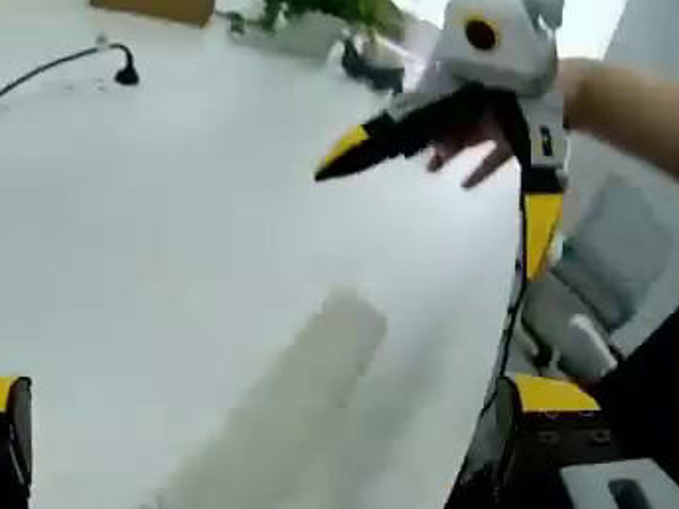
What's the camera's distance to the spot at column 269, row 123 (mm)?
Estimated at 598 mm.
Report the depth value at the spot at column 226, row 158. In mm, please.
It's roughly 473 mm from the lens.
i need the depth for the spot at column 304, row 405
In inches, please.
11.5 in.
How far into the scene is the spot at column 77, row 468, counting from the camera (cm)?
18.0 cm from the camera.
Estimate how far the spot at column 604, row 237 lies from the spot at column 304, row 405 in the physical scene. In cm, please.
Around 157.9 cm.
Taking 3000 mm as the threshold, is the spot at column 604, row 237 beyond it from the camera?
No
